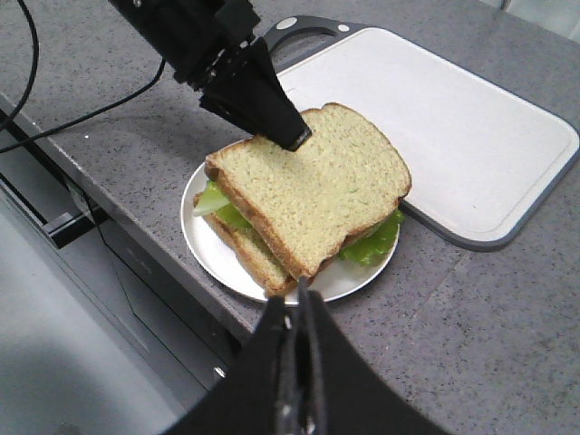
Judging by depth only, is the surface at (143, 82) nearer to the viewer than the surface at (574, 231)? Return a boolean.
false

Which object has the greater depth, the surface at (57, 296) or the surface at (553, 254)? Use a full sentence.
Ranking the surface at (57, 296) and the surface at (553, 254) by depth, the farther comes out as the surface at (57, 296).

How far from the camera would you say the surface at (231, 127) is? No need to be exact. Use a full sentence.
The range from the camera to the surface at (231, 127) is 47 centimetres.

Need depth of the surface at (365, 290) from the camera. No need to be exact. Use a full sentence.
Looking through the camera, the surface at (365, 290) is about 35 centimetres away.

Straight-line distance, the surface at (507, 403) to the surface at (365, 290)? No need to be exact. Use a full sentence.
The distance of the surface at (507, 403) from the surface at (365, 290) is about 12 centimetres.

